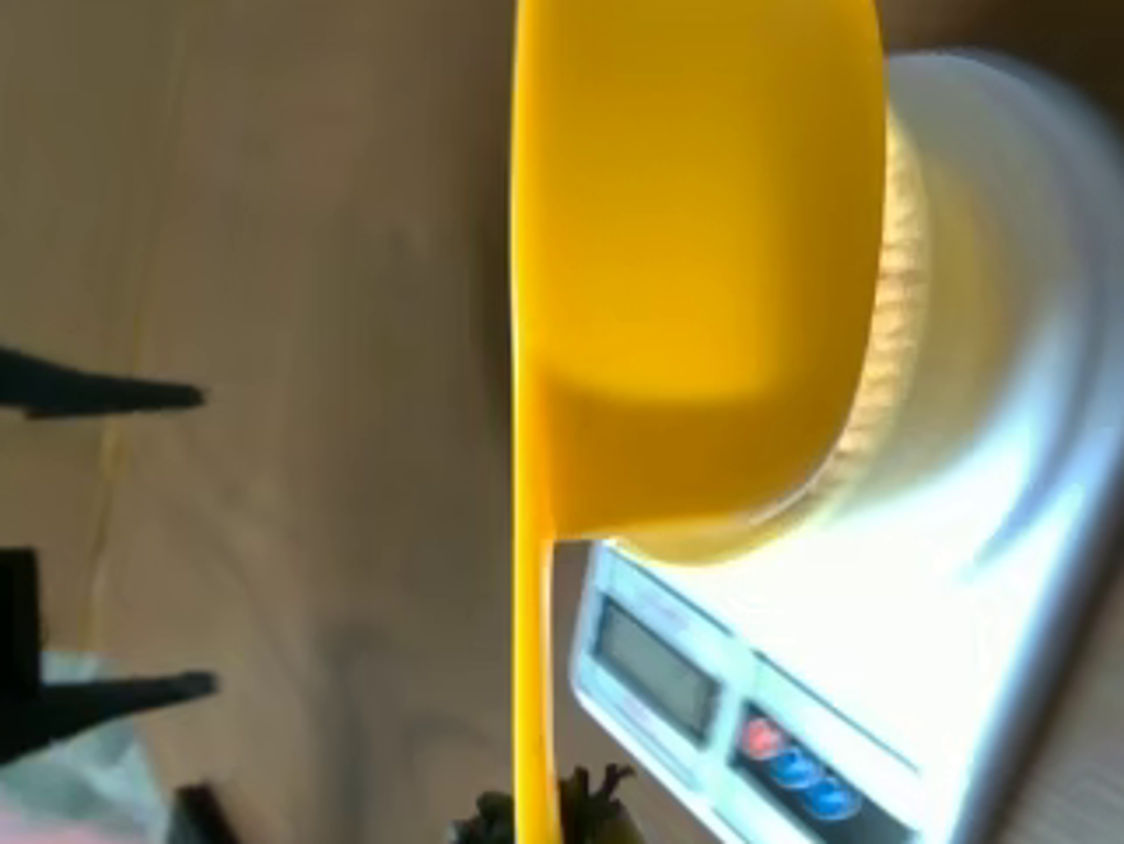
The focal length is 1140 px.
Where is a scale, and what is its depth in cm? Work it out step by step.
Pixel: (817, 677)
Edges: (729, 842), (1052, 81)
Size in the image = sqrt((1052 - 729)^2 + (842 - 81)^2) = 827 px
Physical size: about 21.7 cm
Distance = focal length * physical size / size in the image = 1140 * 21.7 / 827 = 29.9 cm
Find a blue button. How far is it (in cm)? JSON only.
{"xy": [793, 772], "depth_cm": 30.8}
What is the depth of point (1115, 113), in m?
0.263
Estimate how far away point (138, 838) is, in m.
1.178
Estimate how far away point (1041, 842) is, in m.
0.266
